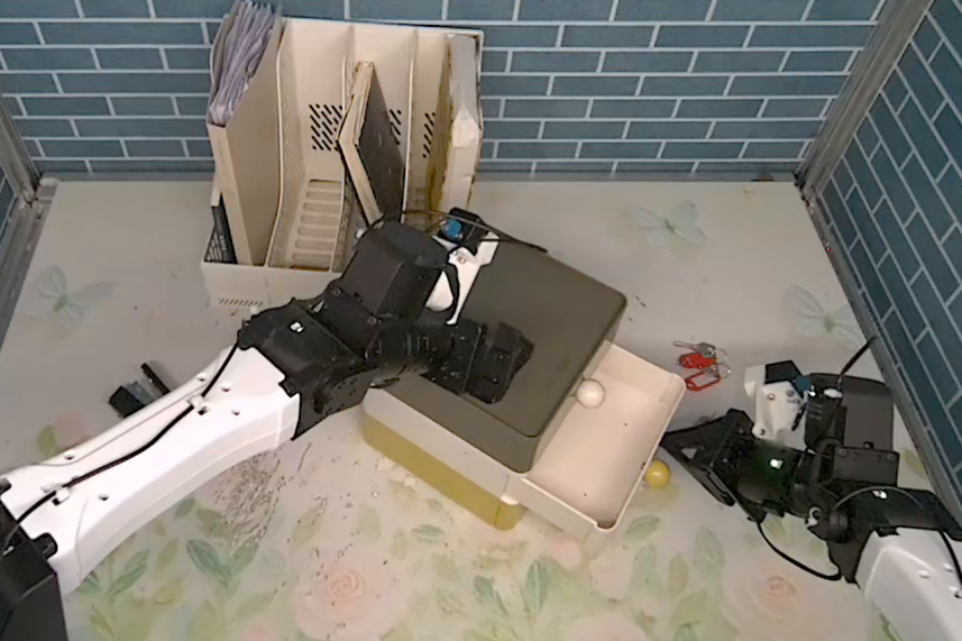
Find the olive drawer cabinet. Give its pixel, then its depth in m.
(479, 454), 0.798 m
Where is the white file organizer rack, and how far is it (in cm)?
(339, 133), 99.2 cm
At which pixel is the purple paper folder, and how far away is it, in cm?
(231, 75), 90.8 cm
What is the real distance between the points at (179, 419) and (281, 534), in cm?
44.5
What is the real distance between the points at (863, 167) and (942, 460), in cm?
40.2
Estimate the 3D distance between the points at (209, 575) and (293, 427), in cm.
40.4
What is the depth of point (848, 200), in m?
1.204
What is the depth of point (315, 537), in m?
0.894
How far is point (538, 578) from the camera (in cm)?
86.7
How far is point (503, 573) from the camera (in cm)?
86.9
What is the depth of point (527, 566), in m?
0.875
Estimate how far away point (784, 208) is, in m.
1.221
